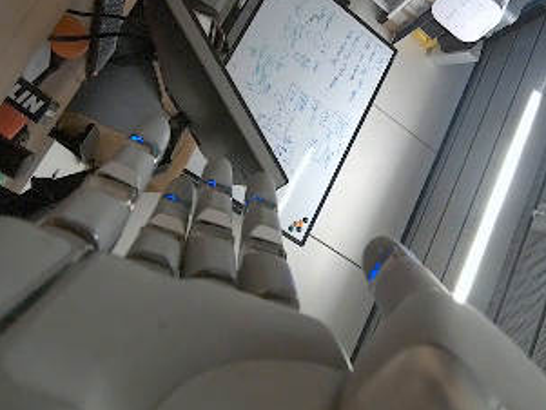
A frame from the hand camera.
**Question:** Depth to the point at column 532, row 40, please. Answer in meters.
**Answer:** 2.3

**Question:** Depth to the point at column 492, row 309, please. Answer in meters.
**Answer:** 1.7

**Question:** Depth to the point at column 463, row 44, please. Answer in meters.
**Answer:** 2.5

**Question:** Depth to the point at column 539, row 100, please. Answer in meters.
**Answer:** 1.9

